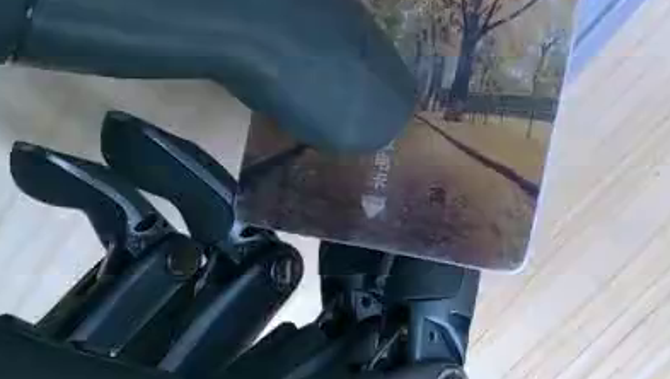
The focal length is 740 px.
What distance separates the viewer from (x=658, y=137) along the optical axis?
0.637ft

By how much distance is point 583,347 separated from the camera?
0.221 metres

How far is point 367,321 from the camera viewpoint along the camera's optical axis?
0.130m

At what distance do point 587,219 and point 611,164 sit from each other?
0.055ft

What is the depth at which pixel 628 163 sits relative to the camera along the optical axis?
0.643ft

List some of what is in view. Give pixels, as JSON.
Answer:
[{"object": "card", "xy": [454, 16]}]

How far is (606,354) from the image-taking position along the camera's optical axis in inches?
8.78

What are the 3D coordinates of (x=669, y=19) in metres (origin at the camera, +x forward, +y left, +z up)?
(0.181, -0.084, 0.043)

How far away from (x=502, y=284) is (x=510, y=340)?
20 millimetres

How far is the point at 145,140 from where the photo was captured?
0.483ft

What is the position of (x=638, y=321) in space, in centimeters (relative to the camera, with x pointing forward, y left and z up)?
(21.9, -9.4, -4.1)

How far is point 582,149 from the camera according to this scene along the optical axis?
193 mm

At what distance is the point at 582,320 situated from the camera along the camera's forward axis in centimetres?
21.6
